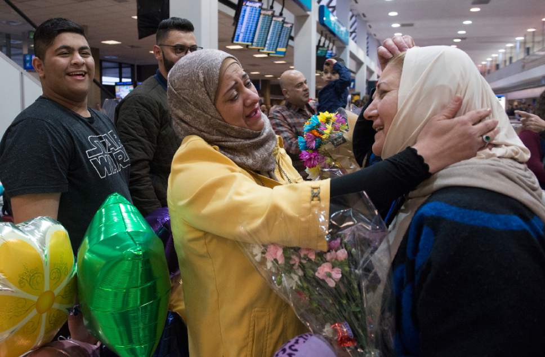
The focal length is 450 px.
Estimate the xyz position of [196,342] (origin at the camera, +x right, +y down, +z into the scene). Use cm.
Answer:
(-23, 49, 136)

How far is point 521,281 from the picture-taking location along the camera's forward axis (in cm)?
92

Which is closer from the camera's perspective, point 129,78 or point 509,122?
point 509,122

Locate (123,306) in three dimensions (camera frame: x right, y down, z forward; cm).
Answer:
(-37, 31, 110)

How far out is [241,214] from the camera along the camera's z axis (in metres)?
1.12

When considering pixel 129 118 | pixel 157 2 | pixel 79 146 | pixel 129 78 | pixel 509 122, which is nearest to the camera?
pixel 509 122

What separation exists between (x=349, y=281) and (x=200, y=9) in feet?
10.5

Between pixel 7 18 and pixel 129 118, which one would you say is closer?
pixel 129 118

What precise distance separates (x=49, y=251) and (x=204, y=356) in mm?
530

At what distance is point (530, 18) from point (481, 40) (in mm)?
5185

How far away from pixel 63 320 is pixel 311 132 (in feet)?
4.52

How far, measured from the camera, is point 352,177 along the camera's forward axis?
1152 millimetres

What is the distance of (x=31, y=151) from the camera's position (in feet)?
5.74

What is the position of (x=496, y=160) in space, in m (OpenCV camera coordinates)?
(0.54, -0.04, 1.09)

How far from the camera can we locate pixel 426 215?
1036mm

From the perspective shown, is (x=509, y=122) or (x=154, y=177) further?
(x=154, y=177)

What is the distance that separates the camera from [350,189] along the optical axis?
1119 millimetres

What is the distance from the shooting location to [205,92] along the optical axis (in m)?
1.48

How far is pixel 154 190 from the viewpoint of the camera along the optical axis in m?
2.72

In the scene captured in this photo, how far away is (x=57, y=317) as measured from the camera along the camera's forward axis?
118cm

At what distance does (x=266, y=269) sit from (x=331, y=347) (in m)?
0.24

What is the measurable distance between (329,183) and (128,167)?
5.01 ft

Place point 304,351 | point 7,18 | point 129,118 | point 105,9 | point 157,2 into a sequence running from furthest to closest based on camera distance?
point 105,9
point 7,18
point 157,2
point 129,118
point 304,351
